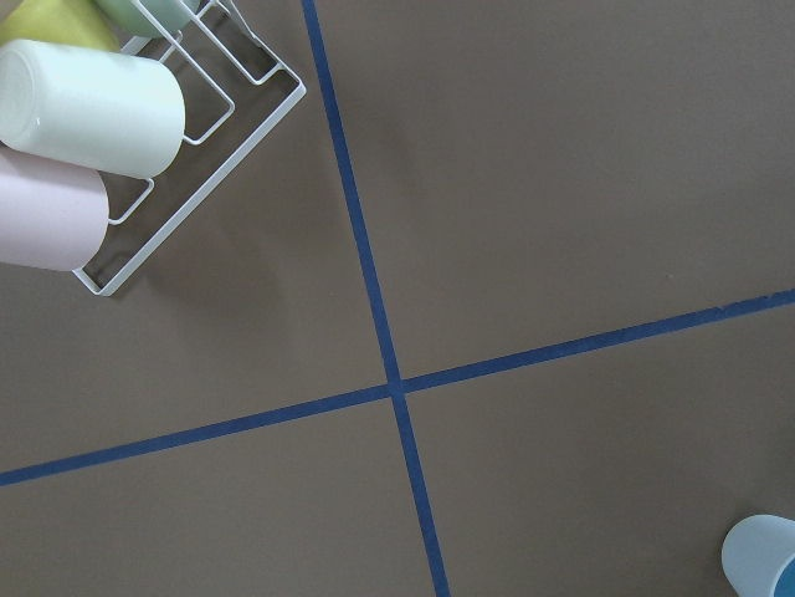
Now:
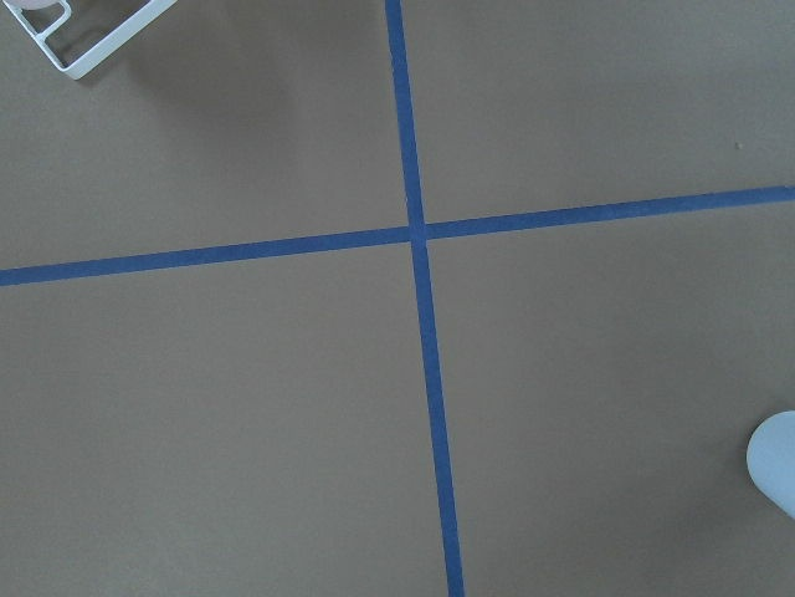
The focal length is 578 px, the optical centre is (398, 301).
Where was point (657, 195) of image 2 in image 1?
[601, 330]
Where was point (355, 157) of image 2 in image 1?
[336, 330]
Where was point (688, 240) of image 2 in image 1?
[636, 367]
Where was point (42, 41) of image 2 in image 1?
[80, 271]
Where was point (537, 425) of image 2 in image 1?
[523, 550]
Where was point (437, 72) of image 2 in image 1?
[396, 251]
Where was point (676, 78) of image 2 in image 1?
[602, 227]
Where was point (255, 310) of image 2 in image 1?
[266, 471]
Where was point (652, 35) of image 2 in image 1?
[575, 193]
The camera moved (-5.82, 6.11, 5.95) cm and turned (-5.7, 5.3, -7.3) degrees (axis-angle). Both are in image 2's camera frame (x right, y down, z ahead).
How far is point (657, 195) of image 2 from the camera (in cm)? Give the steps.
In image 1: (601, 330)
Lens distortion: small
Corrected for the turn = (601, 330) rotated by (5.7, -5.3, 7.3) degrees = (541, 294)
Disparity in x = 541 - 657 = -116 px
Pixels from centre = 541 - 398 = 143 px
Depth = (focal length × move right - pixels from centre × move ahead) / disparity = (578 × (-5.82) - 143 × 5.95) / (-116) = (-3363.96 - 850.85) / (-116) = -4214.81 / (-116) = 36.3 cm
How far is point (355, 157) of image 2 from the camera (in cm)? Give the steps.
In image 1: (336, 330)
Lens distortion: small
Corrected for the turn = (336, 330) rotated by (5.7, -5.3, 7.3) degrees = (282, 261)
Disparity in y = 261 - 157 = 104 px
Pixels from centre = 261 - 301 = -40 px
Depth = (focal length × move down - pixels from centre × move ahead) / disparity = (578 × 6.11 - (-40) × 5.95) / 104 = (3531.58 - (-238)) / 104 = 3769.58 / 104 = 36.2 cm
